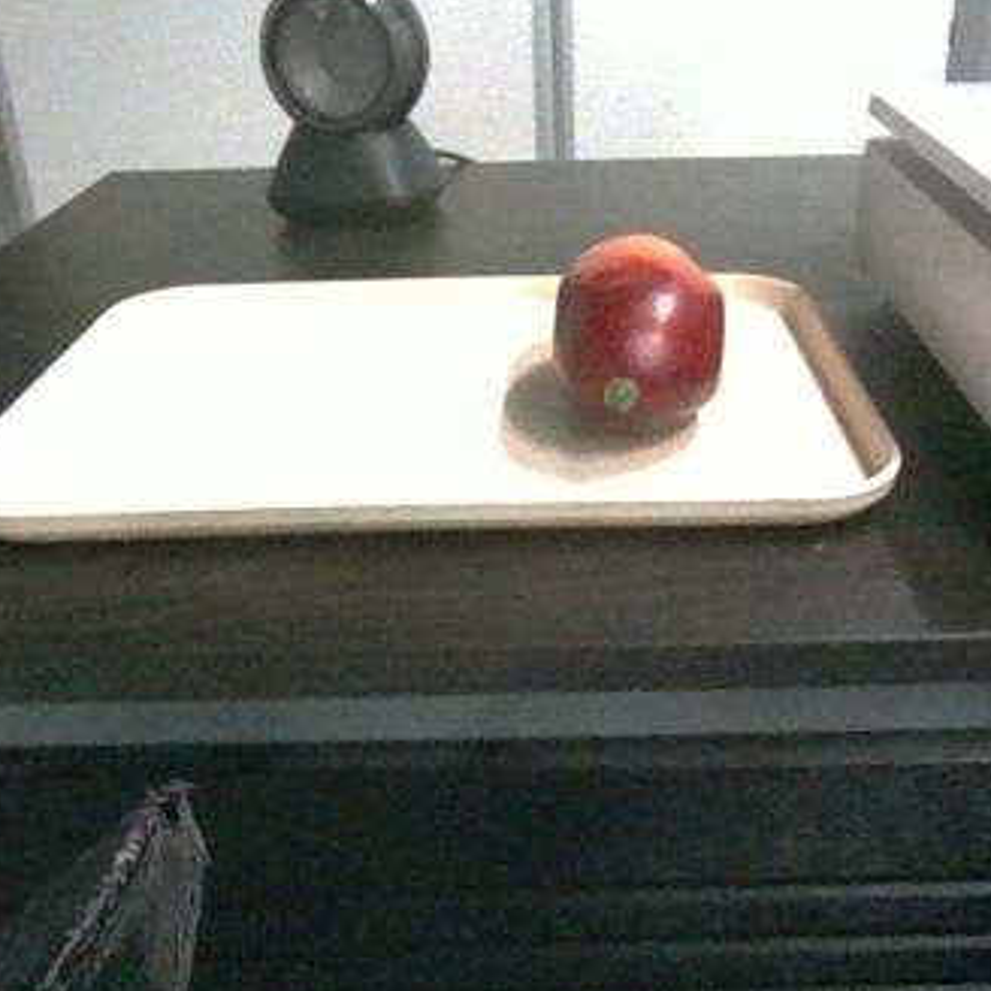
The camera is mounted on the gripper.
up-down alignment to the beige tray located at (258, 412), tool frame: down: 11 cm
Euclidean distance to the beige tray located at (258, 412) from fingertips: 39 cm
